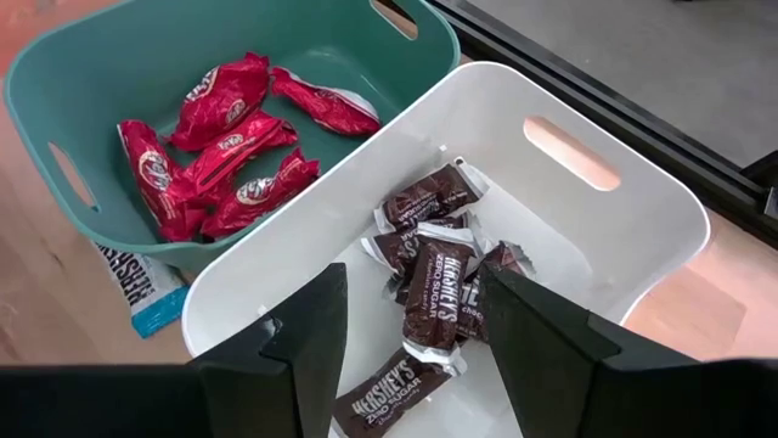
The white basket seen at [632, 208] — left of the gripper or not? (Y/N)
N

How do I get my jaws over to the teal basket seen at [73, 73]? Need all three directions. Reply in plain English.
18.0 cm to the left, 5.4 cm up and 13.0 cm forward to reach the teal basket seen at [73, 73].

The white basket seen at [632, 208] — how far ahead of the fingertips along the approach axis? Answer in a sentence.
I'd say 8.8 cm.

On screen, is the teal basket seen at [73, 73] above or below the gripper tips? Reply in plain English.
In the camera image, the teal basket seen at [73, 73] is above the gripper tips.

